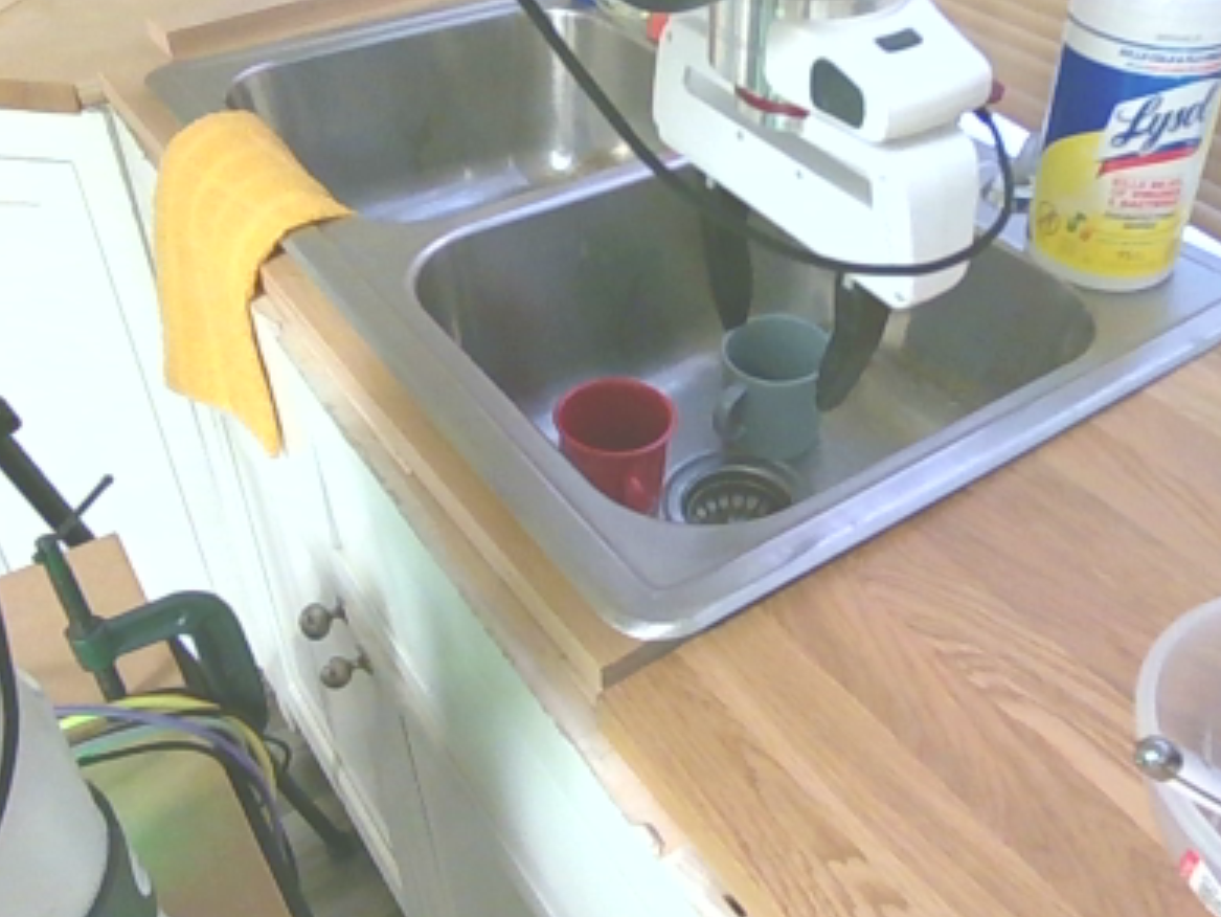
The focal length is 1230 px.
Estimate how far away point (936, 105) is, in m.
0.490
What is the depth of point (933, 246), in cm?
51.6
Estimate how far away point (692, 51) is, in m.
0.602
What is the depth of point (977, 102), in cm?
50.4
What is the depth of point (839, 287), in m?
0.577
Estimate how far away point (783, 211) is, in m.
0.583
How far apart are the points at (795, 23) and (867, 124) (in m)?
0.054
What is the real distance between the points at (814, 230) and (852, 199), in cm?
3.5
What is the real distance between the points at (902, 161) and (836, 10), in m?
0.067
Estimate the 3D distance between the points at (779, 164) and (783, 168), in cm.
0.2
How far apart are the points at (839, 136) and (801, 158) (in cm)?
4.6
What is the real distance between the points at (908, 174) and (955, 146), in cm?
2.8
